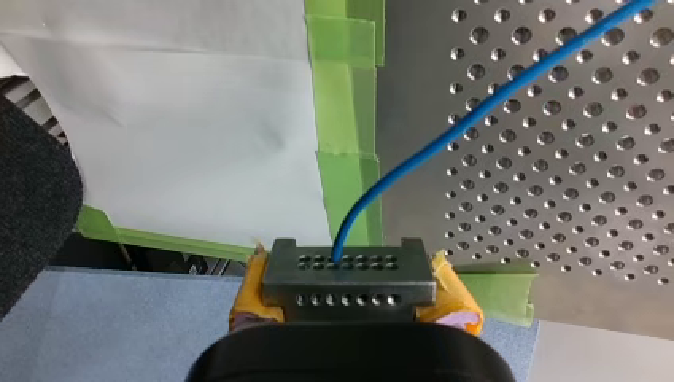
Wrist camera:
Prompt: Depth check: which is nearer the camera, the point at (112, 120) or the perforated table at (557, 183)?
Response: perforated table at (557, 183)

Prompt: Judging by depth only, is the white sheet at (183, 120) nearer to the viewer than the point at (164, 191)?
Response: yes

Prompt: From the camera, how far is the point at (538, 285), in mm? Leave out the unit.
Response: 365

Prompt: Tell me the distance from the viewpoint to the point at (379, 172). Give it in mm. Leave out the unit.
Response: 329

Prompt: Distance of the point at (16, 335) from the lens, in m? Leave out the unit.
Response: 0.508

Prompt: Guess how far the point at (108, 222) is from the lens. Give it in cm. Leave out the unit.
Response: 48.3

